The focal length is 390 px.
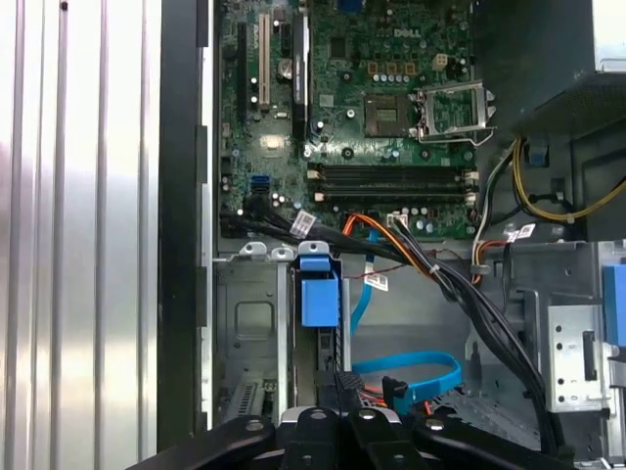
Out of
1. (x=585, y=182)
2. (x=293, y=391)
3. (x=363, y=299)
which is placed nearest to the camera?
(x=293, y=391)

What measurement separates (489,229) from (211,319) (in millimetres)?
292

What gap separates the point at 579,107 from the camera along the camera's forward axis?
0.290m

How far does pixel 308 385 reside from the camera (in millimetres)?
222

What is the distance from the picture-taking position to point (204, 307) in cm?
20.5

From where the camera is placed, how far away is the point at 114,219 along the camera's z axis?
0.368m

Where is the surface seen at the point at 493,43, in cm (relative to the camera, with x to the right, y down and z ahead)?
(16.7, -18.1, 35.2)

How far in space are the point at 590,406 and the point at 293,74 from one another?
29.5 cm

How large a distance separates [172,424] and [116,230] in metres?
0.232

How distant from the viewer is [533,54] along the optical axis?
0.295 m

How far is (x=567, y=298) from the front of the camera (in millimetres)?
251

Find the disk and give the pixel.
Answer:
[335,357]

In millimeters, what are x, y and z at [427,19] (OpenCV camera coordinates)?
(116, -220, 381)

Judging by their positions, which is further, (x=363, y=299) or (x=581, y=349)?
(x=363, y=299)

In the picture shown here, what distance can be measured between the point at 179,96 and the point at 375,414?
179mm

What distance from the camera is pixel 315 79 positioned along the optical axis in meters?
0.371

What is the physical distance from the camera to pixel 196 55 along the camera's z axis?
0.207 metres

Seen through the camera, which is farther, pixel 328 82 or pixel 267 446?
pixel 328 82
